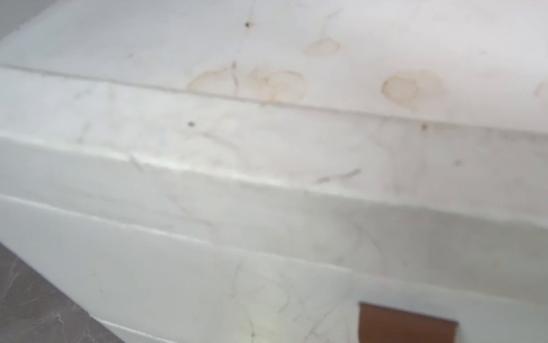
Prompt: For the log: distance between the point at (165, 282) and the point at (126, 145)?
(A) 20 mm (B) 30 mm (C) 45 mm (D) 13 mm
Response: (C)

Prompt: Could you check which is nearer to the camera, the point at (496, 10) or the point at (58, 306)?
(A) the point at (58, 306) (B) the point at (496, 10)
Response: (B)

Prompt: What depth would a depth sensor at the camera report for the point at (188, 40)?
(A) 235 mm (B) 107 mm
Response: (B)

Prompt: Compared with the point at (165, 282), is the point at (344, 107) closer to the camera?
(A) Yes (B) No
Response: (A)

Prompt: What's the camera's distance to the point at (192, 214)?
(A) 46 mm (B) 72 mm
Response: (B)

